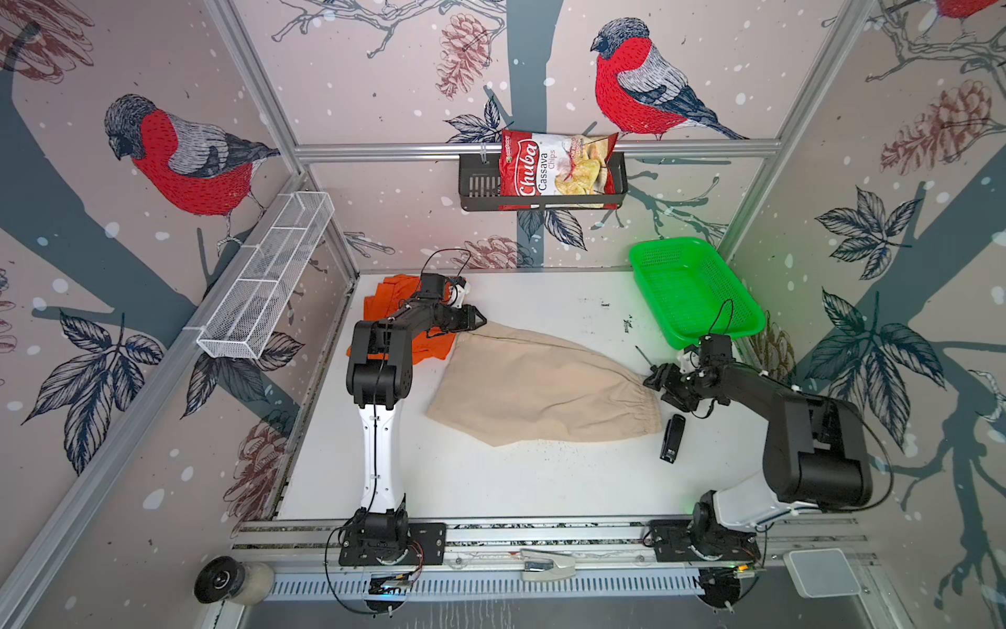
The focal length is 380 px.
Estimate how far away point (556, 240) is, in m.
1.202
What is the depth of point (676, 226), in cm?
116.5
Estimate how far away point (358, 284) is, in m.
1.228
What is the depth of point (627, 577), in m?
0.715
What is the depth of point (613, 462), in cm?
85.3
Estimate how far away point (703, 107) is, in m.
0.898
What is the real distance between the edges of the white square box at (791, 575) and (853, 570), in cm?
12.0
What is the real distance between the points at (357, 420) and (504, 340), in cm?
48.9
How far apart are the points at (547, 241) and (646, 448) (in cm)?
65.5
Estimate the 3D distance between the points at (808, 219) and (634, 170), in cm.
41.4
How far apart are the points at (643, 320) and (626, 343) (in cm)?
10.1
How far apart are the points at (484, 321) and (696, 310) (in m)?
0.626
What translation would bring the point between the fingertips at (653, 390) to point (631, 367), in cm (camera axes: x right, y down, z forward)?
-4.0, -4.9, 4.7
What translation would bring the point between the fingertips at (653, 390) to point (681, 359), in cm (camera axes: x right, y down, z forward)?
5.4, -8.2, -3.7
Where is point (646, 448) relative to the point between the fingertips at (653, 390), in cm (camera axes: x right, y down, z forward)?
-4.6, 11.4, -8.4
